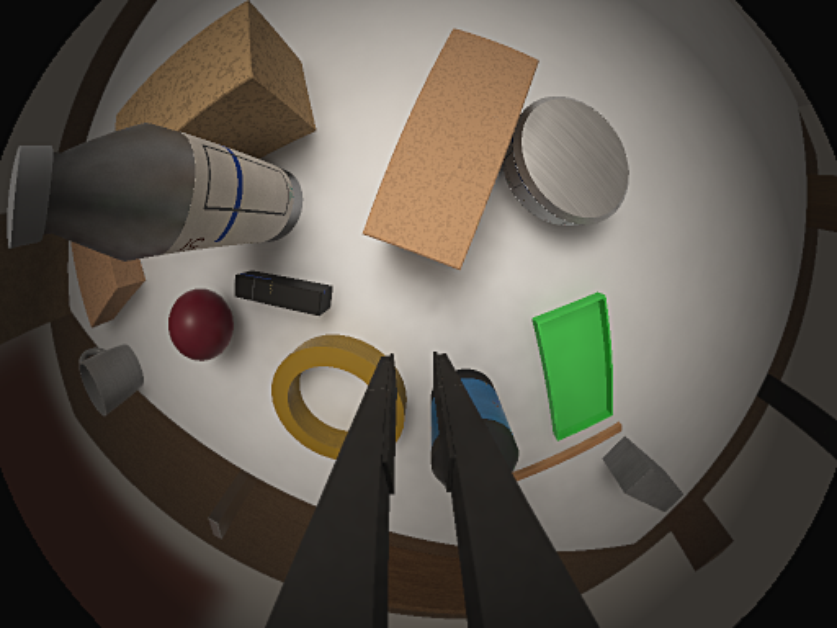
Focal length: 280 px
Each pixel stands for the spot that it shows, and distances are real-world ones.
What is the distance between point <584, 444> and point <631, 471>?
around 0.064 meters
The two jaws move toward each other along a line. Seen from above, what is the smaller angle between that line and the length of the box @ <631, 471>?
around 38 degrees
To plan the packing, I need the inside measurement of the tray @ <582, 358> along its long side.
around 0.115 meters
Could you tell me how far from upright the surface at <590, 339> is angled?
around 90 degrees
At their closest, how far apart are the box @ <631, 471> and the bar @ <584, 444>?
around 0.020 meters
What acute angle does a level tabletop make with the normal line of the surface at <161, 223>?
around 1 degree
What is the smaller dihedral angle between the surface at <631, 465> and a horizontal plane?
around 90 degrees
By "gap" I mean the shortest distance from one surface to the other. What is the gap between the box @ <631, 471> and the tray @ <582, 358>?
around 0.059 meters
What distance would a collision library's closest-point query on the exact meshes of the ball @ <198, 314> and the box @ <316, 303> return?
around 0.015 meters
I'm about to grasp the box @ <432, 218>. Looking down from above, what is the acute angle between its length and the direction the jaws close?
around 67 degrees
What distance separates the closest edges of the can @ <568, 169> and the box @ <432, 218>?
around 0.004 meters
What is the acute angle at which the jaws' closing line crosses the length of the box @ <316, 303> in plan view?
around 13 degrees
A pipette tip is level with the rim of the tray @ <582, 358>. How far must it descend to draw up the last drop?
around 0.009 meters
